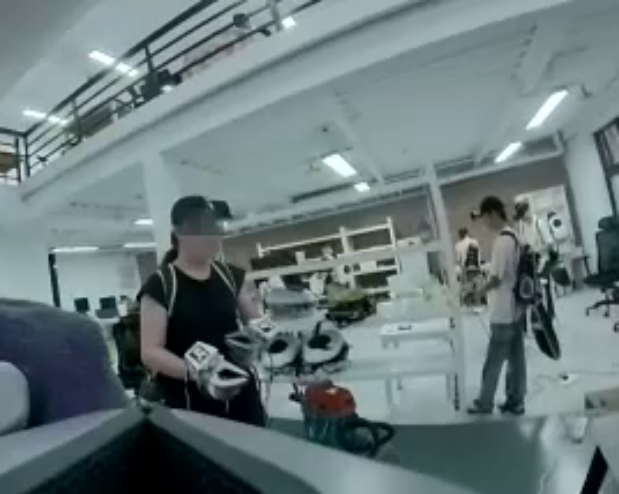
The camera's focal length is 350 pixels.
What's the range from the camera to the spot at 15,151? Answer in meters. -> 3.823 m.
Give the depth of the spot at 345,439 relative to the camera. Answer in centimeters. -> 201.6 cm.
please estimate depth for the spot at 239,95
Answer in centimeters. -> 263.7 cm.
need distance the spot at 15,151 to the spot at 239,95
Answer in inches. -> 155.7 in.
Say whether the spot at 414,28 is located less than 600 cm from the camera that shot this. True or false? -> True.
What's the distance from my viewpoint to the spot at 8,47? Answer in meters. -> 3.682 m.
